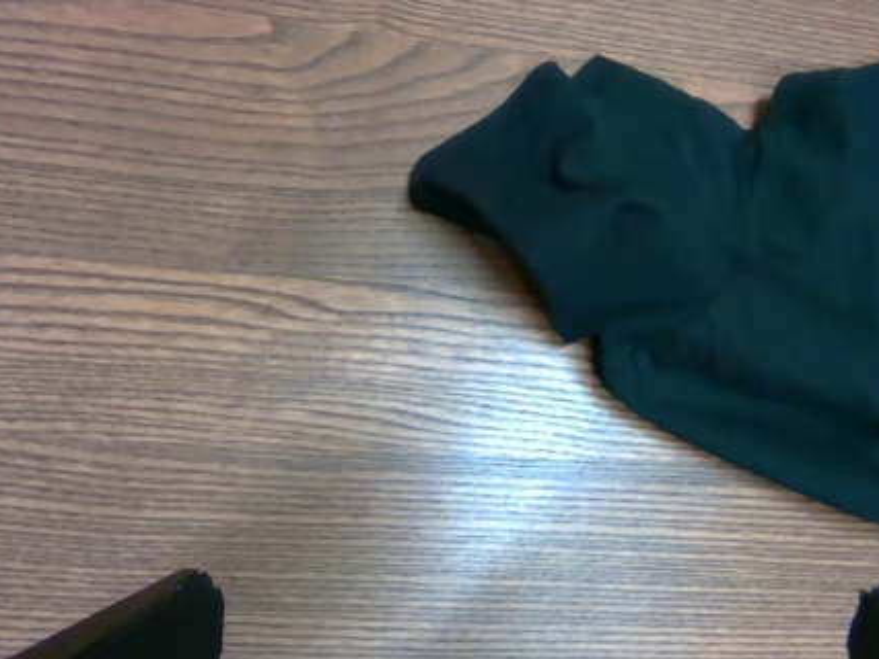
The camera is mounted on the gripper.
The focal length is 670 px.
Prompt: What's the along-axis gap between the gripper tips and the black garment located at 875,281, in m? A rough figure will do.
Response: Approximately 0.24 m

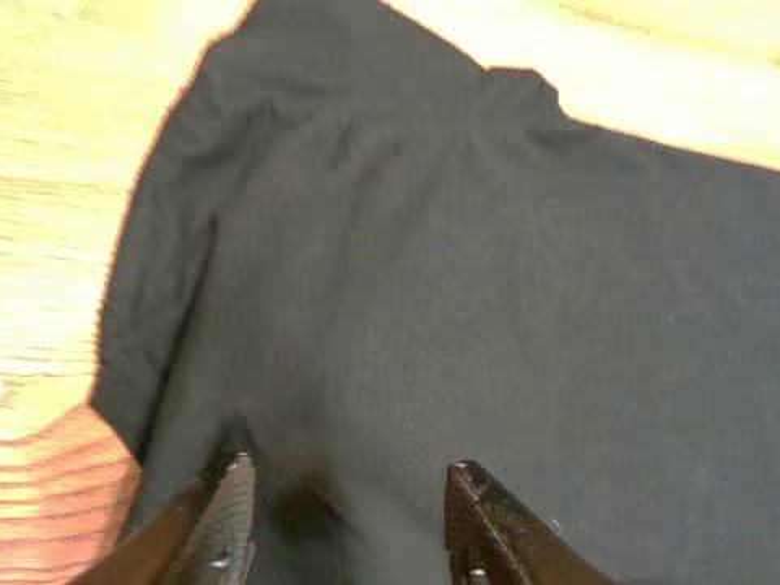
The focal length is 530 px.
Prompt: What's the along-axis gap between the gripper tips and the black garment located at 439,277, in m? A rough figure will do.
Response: Approximately 0.18 m

